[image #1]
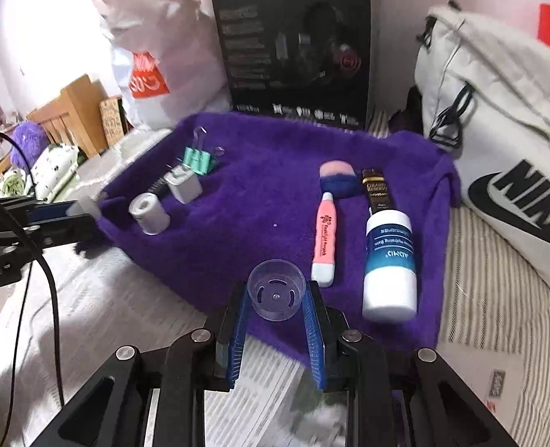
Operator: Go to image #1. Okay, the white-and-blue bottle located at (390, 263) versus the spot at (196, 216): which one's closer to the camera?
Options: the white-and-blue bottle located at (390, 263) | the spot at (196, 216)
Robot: the white-and-blue bottle located at (390, 263)
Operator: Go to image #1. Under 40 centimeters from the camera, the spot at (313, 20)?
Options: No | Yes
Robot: Yes
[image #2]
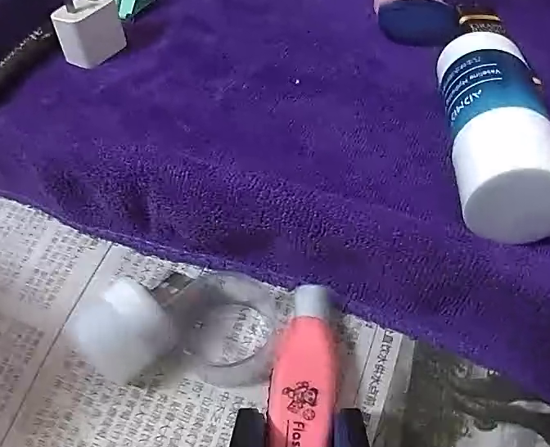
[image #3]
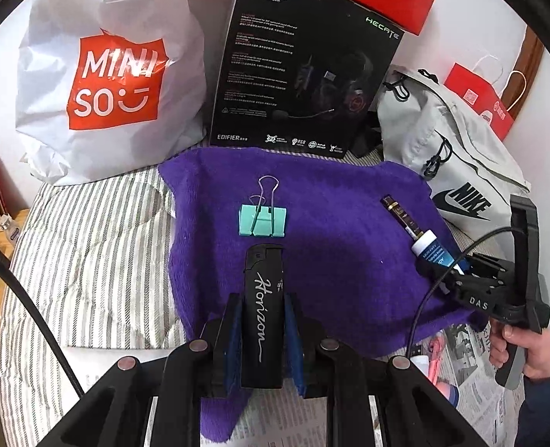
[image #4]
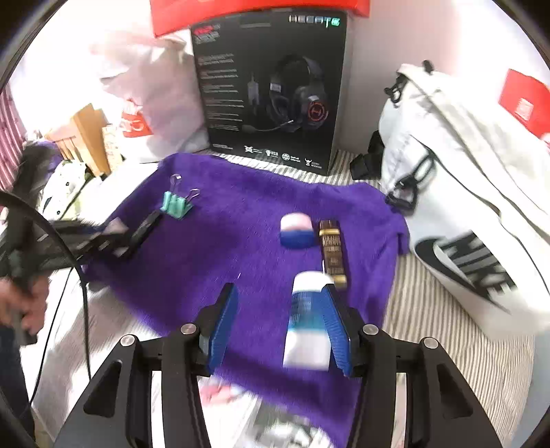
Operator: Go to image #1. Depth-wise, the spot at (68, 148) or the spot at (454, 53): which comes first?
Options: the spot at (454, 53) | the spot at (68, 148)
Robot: the spot at (454, 53)
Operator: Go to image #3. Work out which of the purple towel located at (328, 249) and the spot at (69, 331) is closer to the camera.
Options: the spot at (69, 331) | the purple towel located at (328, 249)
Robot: the spot at (69, 331)
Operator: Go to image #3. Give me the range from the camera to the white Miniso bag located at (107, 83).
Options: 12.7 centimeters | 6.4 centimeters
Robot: 12.7 centimeters
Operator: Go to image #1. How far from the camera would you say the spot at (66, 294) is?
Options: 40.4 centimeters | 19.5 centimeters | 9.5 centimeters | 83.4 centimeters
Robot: 19.5 centimeters
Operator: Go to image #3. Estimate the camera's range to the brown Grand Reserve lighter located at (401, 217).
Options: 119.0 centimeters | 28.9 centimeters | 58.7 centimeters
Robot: 28.9 centimeters
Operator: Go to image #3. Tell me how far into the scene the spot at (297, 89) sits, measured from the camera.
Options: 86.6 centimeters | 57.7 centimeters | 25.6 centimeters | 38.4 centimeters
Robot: 25.6 centimeters
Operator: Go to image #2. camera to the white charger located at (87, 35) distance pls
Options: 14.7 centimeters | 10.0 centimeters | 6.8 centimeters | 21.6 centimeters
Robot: 21.6 centimeters
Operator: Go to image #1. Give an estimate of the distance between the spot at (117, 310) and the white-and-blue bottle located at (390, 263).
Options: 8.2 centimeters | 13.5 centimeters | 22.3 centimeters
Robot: 22.3 centimeters
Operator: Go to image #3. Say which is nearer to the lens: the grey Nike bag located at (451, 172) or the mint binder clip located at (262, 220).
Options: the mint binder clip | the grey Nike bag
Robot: the mint binder clip
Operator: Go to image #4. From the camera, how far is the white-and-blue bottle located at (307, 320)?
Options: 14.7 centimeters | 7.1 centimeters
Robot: 14.7 centimeters
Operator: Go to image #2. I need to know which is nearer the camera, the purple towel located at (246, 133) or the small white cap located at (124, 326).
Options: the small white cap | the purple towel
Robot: the small white cap
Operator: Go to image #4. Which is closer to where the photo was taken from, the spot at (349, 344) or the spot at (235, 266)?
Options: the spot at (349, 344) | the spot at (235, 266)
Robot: the spot at (349, 344)
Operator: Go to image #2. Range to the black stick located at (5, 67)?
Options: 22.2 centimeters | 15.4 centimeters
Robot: 22.2 centimeters
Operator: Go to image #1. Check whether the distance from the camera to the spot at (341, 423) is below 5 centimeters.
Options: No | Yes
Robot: No
